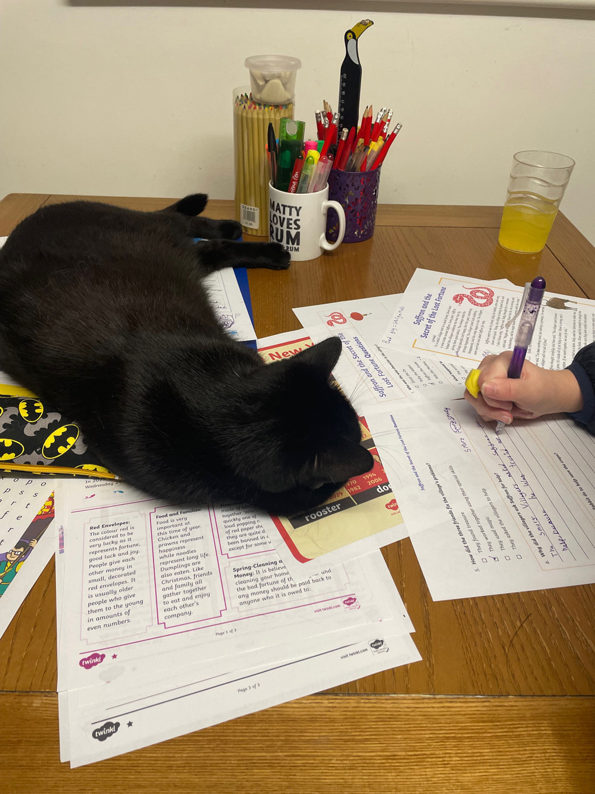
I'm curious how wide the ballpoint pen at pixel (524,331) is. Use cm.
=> Something like 1.2 cm.
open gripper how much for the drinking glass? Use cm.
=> Somewhere near 6.2 cm.
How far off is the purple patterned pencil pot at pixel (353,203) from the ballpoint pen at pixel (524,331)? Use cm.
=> About 30.7 cm apart.
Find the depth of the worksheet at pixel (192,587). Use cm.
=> Estimated at 41.1 cm.
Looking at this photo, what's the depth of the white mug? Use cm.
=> Roughly 68.4 cm.
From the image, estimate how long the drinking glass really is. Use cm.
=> It's 12.2 cm long.
